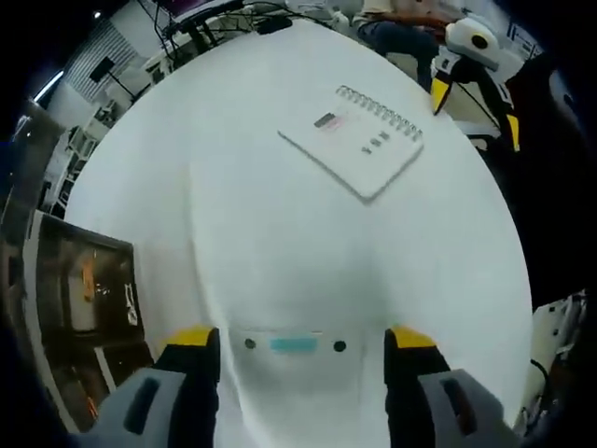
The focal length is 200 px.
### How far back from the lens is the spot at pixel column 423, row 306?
~0.120 m

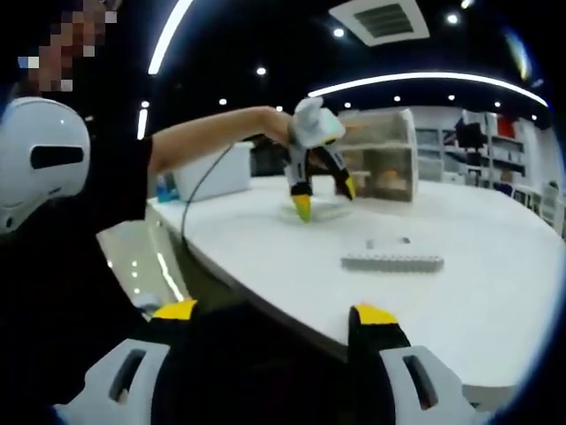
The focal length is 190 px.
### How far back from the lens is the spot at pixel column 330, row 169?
~0.339 m

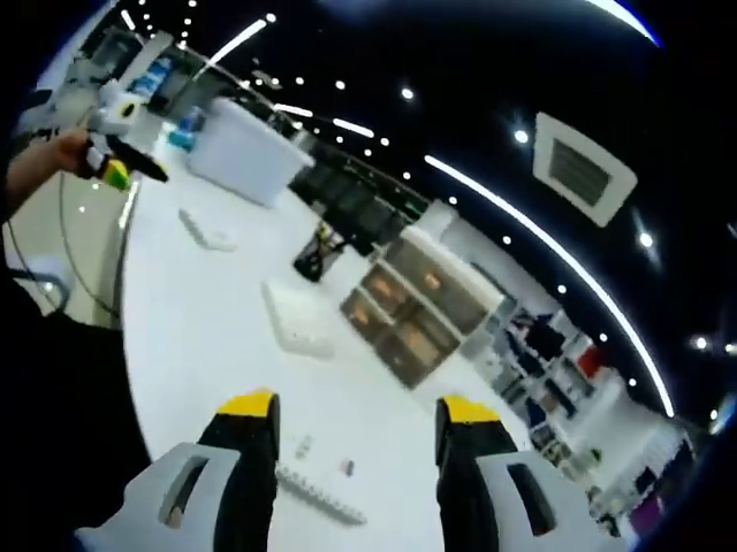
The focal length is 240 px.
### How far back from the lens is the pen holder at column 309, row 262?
~0.542 m

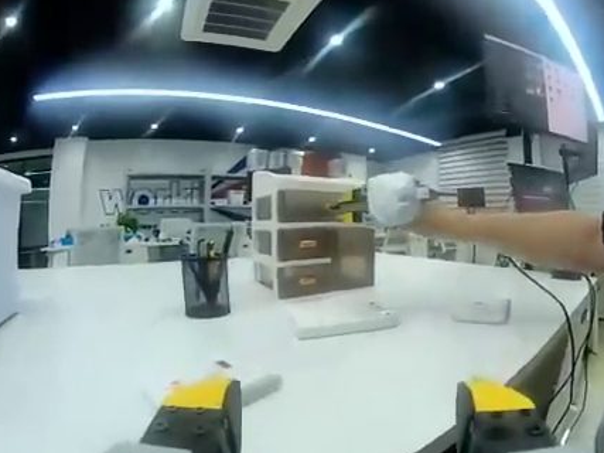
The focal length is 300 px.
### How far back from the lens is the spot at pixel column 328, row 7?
~2.132 m

